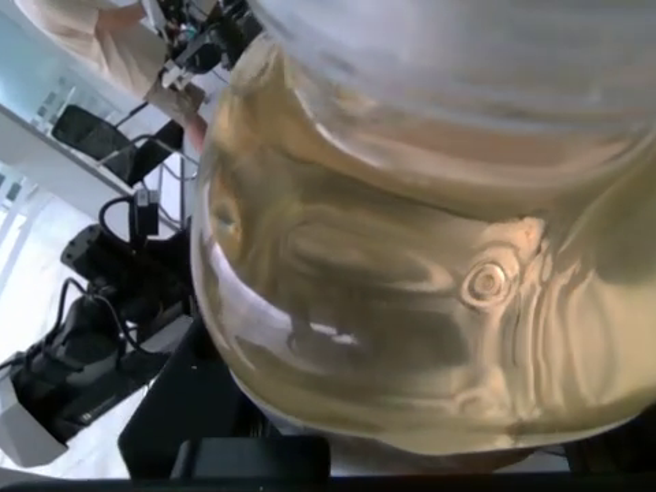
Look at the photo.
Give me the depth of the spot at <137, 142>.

Estimated at 311.5 cm.

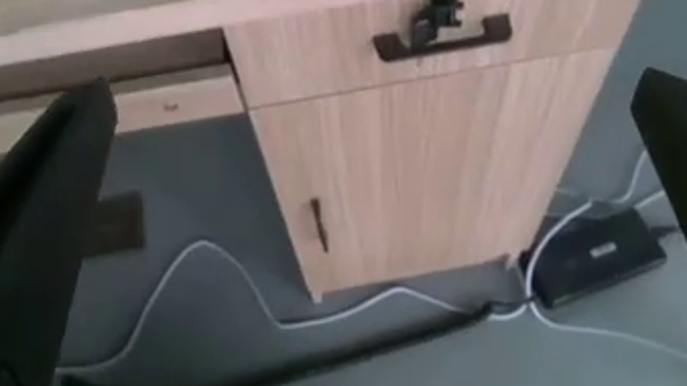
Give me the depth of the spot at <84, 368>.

Estimated at 103.6 cm.

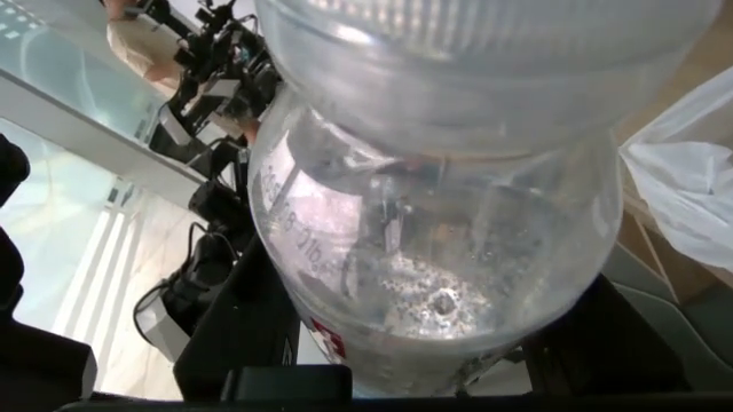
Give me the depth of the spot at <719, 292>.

Estimated at 93.7 cm.

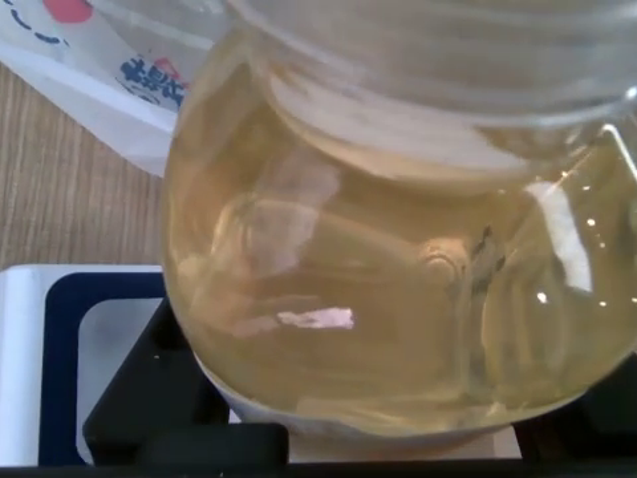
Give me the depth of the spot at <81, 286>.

Estimated at 15.8 cm.

